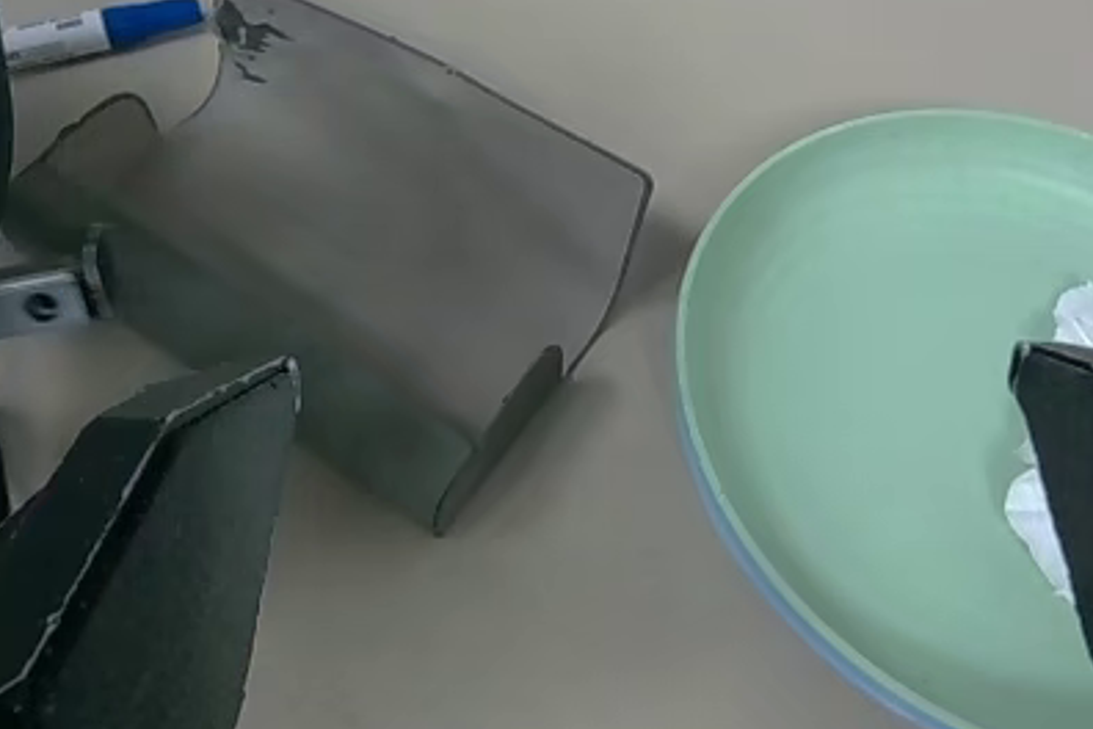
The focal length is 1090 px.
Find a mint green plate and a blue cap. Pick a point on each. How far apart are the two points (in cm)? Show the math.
Mint green plate: pixel (865, 285), depth ≈ 29.7 cm
Blue cap: pixel (136, 23), depth ≈ 33.1 cm
Offset in the image plane ≈ 22.6 cm
Depth offset = 33.1 - 29.7 = 3.4 cm
Total distance = sqrt(offset in the image plane^2 + depth offset^2) = sqrt(22.6^2 + 3.4^2) = 22.9 cm
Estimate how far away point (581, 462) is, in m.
0.264
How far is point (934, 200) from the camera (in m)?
0.313
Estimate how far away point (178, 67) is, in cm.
32.8
